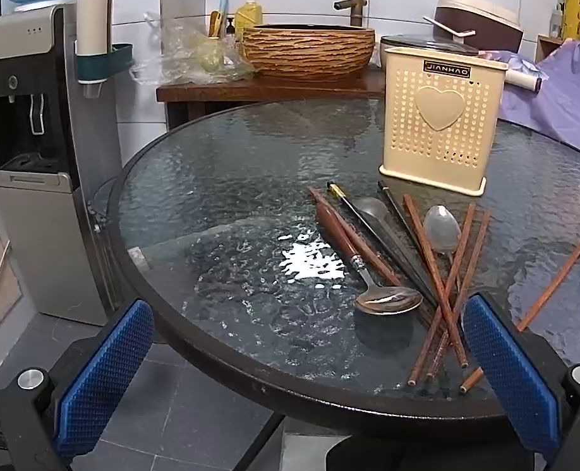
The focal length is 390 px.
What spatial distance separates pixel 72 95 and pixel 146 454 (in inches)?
34.60

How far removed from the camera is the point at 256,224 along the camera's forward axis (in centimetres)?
37.8

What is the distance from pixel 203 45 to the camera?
97.9 centimetres

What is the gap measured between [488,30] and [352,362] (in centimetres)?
114.7

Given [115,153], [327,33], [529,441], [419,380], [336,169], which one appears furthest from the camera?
[115,153]

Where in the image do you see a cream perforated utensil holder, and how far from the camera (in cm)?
(443, 121), 39.7 cm

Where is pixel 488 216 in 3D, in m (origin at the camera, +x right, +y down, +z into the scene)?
(0.205, -0.015, 0.365)

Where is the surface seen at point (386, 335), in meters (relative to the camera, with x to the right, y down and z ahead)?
(0.065, 0.069, 0.253)

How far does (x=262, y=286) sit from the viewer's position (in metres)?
0.30

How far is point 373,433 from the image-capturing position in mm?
205

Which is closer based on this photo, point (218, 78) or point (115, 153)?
point (218, 78)

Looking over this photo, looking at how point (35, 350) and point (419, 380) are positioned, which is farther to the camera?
point (35, 350)

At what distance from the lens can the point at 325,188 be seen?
0.45m

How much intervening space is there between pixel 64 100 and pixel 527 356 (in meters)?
0.98

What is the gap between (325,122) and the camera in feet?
2.21

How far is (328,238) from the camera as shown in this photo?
1.168 feet

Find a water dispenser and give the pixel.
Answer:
(39,115)

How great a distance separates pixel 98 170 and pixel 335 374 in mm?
986

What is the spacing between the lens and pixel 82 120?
0.86 m

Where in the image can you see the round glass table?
[210,203]

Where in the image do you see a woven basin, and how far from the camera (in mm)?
(308,52), 892 mm
